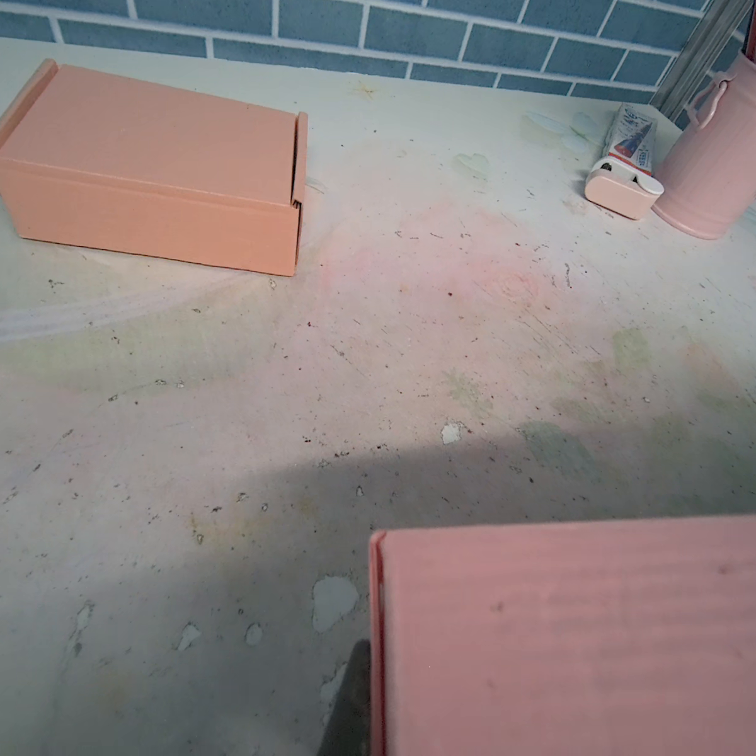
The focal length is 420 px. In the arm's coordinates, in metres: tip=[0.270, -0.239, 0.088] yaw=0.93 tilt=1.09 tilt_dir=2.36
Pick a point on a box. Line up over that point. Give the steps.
Box: at (133, 166)
Where the gripper would land: (380, 659)
Error right in the picture ≈ -0.123 m
Error up in the picture ≈ 0.218 m
Picture right, in the arm's axes = (cos(yaw), sin(yaw)) = (cos(0.93), sin(0.93)) = (0.598, 0.802)
Picture up, in the arm's axes = (-sin(yaw), cos(yaw)) = (-0.802, 0.598)
Move = error right × picture right + error up × picture up = -0.123 × (0.598, 0.802) + 0.218 × (-0.802, 0.598) = (-0.248, 0.032) m
Target = tip + move = (0.270, -0.239) + (-0.248, 0.032) = (0.022, -0.207) m
Length of the move = √((-0.248)² + 0.032²) = 0.250 m
Lined up before the move (within 0.02 m)? 0.250 ≥ 0.02, so no
